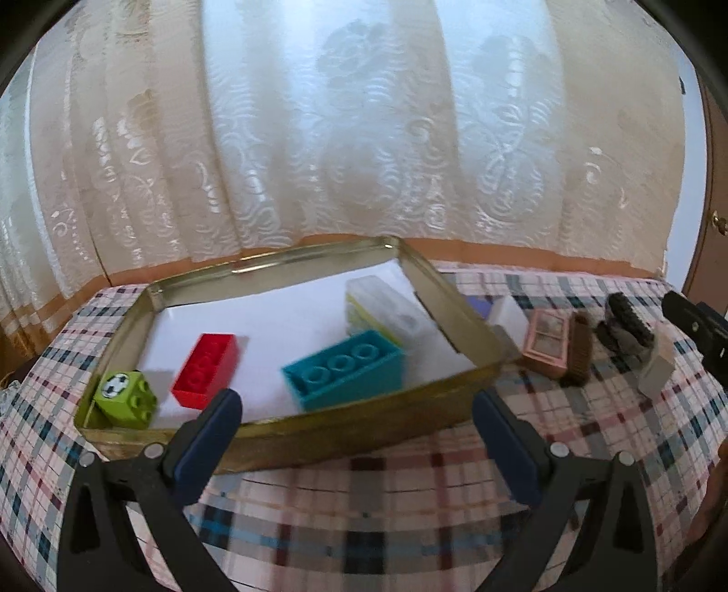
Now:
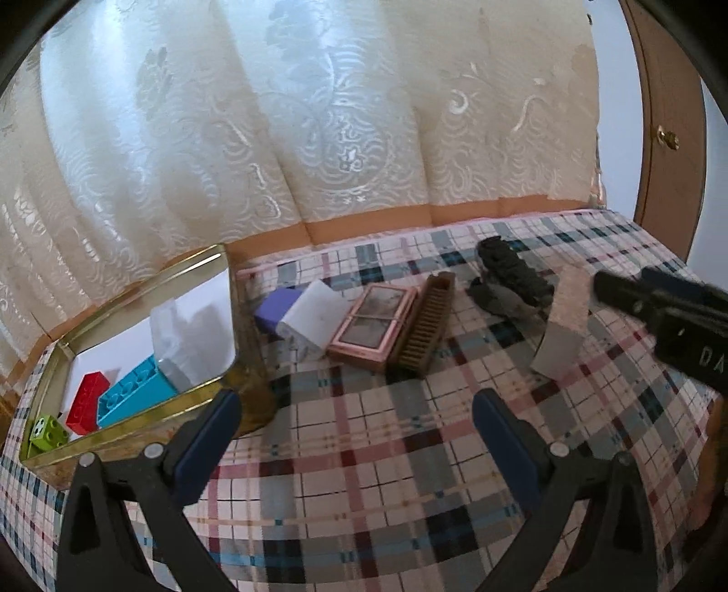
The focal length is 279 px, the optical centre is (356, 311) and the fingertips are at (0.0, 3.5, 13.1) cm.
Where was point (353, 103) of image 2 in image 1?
[532, 153]
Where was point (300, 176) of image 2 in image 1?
[471, 198]
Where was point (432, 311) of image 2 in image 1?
[582, 339]
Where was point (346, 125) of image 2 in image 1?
[523, 169]
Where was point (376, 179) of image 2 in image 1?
[528, 220]
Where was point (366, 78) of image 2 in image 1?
[546, 136]
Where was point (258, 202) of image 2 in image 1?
[433, 209]
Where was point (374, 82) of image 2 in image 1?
[550, 141]
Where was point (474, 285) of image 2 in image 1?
[600, 325]
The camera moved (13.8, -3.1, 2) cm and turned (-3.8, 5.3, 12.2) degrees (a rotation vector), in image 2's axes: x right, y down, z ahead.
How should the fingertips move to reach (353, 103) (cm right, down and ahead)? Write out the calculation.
Match in image 1: (532, 153)
Lens distortion: too large to triangulate
Estimated depth ~ 21.4 cm
Right of the camera ~ -0.3 cm
Down from the camera ~ -20.0 cm
From the fingertips = (right, down, depth) - fingertips = (-0.3, -20.0, 21.4) - (0.0, 3.5, 13.1) = (-0.3, -23.5, 8.3) cm
If I closed now, would that point be between the fingertips? no
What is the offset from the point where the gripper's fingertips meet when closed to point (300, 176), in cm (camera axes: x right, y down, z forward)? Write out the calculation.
Match in image 1: (471, 198)
Lens distortion: too large to triangulate
Estimated depth ~ 26.9 cm
Right of the camera ~ -6.0 cm
Down from the camera ~ -14.5 cm
From the fingertips = (right, down, depth) - fingertips = (-6.0, -14.5, 26.9) - (0.0, 3.5, 13.1) = (-6.0, -18.0, 13.8) cm
If I closed now, would that point be between the fingertips? no
